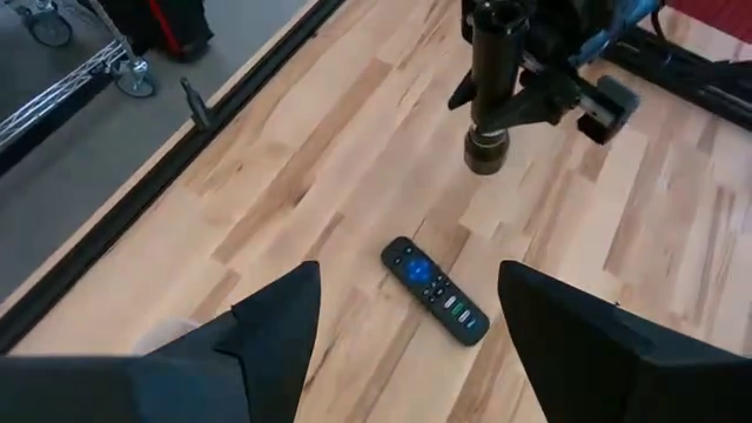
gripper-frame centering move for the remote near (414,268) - right: 3 cm, then down: 15 cm
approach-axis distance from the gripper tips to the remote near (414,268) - 29 cm
